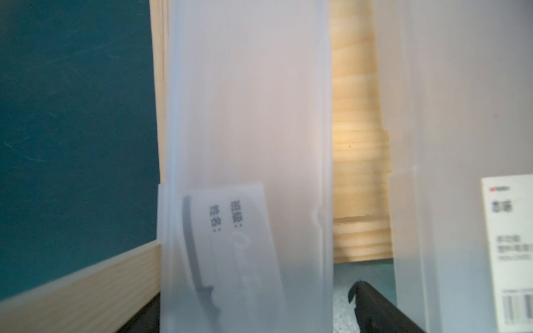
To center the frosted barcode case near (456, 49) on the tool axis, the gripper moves 9.9 cm to the right and 10.0 cm up.
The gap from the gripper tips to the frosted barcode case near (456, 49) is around 15.0 cm.
